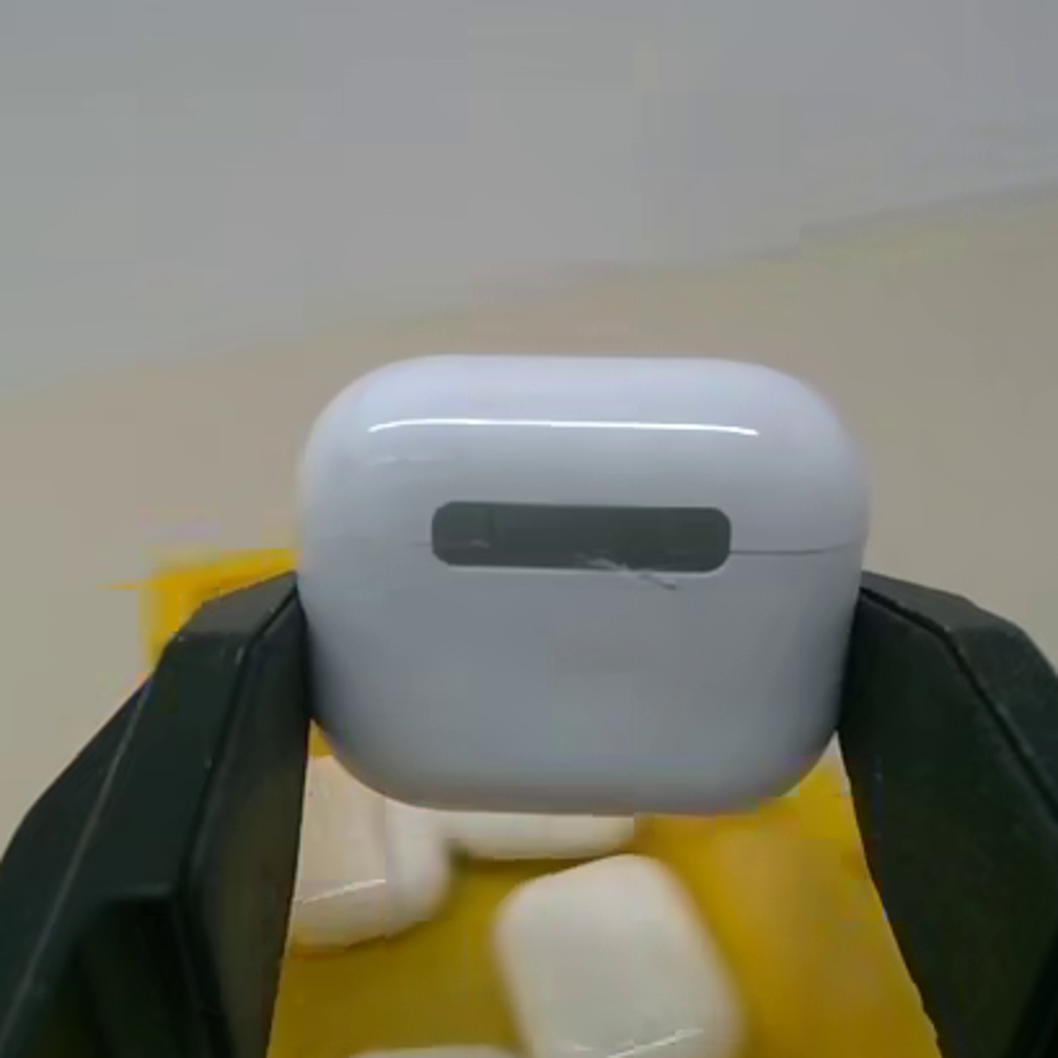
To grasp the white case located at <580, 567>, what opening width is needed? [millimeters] 46 mm.
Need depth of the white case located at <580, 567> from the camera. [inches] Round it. 3 in.
